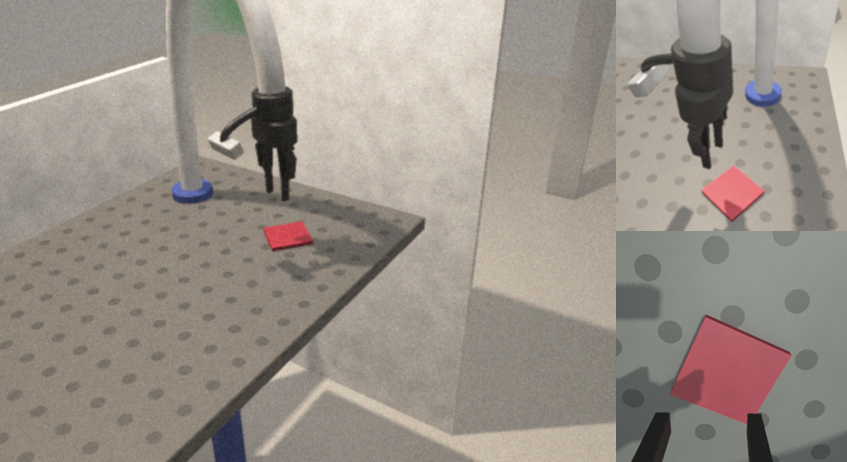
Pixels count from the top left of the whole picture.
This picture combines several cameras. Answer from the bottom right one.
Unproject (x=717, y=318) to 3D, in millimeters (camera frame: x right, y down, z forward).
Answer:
(-12, -24, 220)

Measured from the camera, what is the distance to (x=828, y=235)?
196 millimetres

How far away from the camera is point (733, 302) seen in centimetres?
21.5

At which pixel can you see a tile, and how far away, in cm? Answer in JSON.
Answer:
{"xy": [729, 370], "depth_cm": 23.0}

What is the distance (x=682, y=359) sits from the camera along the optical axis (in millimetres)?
234

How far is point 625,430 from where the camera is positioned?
263 mm

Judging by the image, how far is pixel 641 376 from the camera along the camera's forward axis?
241 millimetres

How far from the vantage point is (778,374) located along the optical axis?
23.2 cm

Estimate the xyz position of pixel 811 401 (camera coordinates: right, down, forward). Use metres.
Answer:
(0.076, 0.052, 0.254)

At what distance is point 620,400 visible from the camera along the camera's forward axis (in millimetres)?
250

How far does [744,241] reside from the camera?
0.20 m
